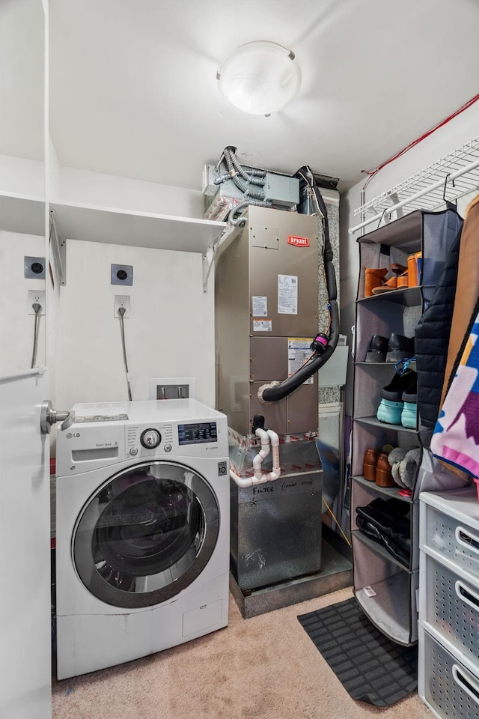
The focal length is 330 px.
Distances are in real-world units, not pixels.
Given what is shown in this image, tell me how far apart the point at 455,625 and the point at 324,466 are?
1.16m

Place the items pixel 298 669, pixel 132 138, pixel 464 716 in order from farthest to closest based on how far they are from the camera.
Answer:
pixel 132 138
pixel 298 669
pixel 464 716

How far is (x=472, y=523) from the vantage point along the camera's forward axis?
1086mm

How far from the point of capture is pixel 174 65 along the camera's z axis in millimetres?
1434

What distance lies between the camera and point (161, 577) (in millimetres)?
1469

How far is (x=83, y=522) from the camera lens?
4.41 feet

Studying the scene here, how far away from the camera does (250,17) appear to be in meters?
1.23

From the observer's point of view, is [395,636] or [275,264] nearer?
[395,636]

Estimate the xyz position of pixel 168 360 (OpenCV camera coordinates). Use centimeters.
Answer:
(-49, 1, 227)

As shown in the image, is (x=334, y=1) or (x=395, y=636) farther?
(x=395, y=636)

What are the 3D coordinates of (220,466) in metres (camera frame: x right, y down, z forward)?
(-0.09, 0.51, 1.57)

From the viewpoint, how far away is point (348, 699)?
4.24 feet

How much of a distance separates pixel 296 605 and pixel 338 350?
1529 mm

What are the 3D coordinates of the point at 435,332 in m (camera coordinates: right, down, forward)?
(0.75, -0.10, 1.26)

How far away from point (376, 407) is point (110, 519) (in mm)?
1388

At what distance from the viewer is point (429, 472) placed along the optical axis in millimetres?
1319

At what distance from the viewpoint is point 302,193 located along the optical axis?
7.27 ft

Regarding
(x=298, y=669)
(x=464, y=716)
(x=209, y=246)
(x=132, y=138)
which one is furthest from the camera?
(x=209, y=246)

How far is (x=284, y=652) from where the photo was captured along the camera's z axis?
1.50 meters

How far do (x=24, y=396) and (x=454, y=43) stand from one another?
1.98 metres

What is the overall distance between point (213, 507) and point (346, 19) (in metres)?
2.06

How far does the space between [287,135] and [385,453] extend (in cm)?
184

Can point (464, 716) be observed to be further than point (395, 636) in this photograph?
No
